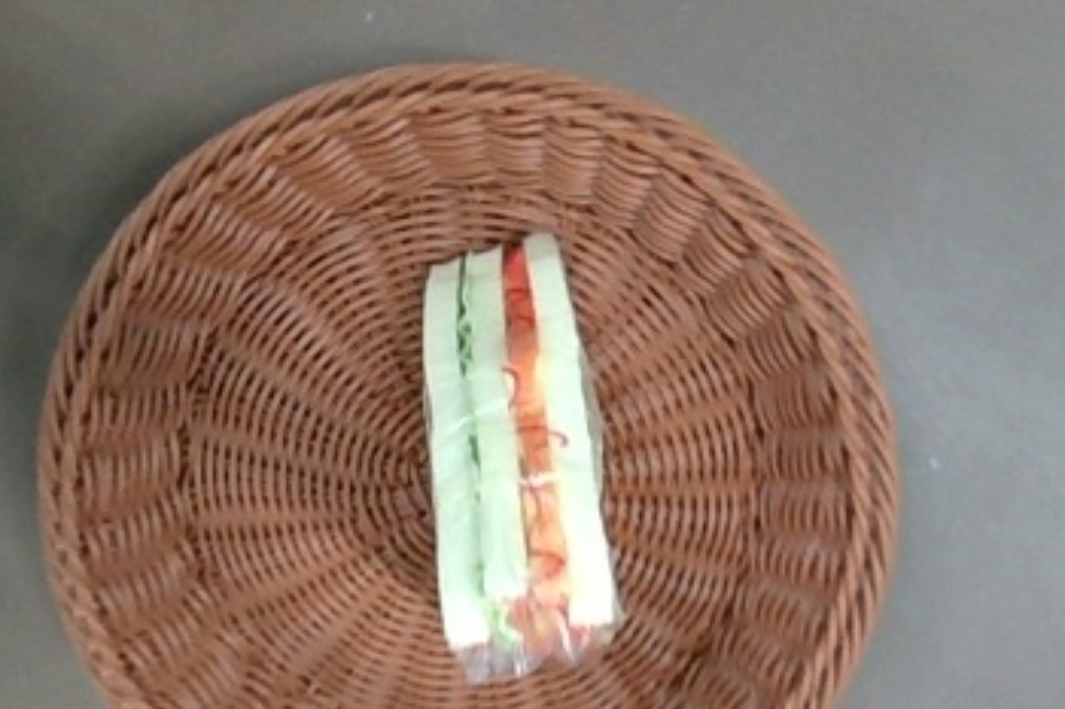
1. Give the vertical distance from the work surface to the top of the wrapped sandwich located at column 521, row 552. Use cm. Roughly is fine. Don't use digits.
thirteen centimetres
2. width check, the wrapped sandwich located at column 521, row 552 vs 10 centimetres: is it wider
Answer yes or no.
no
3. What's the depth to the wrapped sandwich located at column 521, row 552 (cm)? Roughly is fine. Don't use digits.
thirty-four centimetres
